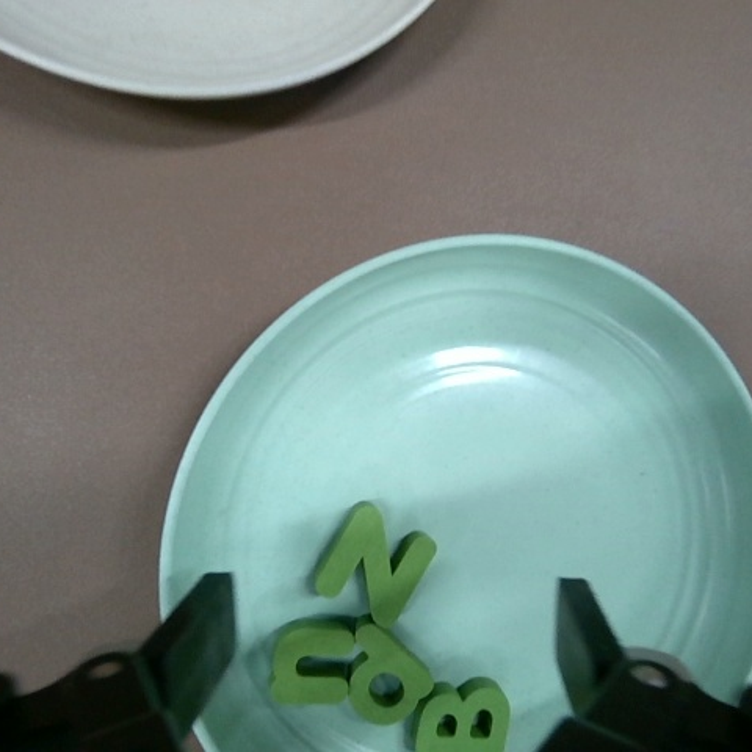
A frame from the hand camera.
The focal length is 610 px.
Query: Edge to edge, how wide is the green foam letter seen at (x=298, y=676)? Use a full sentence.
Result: From the image, the width of the green foam letter seen at (x=298, y=676) is estimated at 0.024 m.
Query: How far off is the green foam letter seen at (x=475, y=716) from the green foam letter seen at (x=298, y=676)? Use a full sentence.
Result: In the real scene, the green foam letter seen at (x=298, y=676) and the green foam letter seen at (x=475, y=716) are separated by 0.061 m, point to point.
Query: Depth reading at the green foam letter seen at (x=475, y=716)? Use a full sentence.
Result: The green foam letter seen at (x=475, y=716) has a depth from the camera of 0.199 m.
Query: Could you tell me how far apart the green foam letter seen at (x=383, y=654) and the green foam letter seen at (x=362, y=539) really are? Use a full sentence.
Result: As the crow flies, the green foam letter seen at (x=383, y=654) to the green foam letter seen at (x=362, y=539) is 0.037 m.
